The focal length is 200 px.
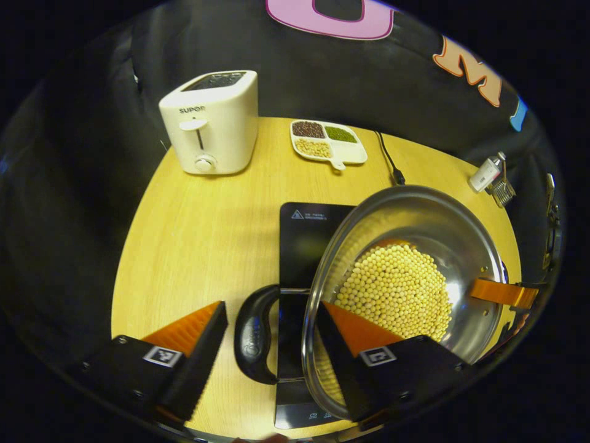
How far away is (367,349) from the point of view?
0.075m

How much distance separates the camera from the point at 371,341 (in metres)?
0.082

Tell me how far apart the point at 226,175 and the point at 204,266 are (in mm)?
182

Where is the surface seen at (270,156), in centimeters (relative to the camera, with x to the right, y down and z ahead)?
(-4.5, -14.3, 35.8)

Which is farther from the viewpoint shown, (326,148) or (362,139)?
(362,139)

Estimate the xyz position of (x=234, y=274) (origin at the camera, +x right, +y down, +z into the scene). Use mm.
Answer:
(-76, 76, 233)

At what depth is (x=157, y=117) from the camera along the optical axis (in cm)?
35.6

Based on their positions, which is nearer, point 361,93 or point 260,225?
point 260,225

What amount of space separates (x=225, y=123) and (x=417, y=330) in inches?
14.77

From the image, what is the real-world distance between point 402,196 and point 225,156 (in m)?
0.251

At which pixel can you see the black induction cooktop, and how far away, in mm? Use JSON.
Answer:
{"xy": [308, 240], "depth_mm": 238}

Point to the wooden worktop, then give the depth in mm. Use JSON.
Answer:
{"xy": [197, 234], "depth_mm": 255}

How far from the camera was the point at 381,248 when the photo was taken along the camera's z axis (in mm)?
203

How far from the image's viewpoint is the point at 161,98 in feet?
1.016

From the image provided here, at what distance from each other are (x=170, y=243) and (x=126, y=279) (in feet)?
0.329

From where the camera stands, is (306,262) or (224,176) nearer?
(306,262)

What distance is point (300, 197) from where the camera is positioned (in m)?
0.313

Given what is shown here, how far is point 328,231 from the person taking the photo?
0.246 meters

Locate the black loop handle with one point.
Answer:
(254, 335)

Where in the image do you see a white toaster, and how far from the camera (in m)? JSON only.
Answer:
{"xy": [212, 123], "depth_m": 0.216}

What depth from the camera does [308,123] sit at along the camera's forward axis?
15.86 inches
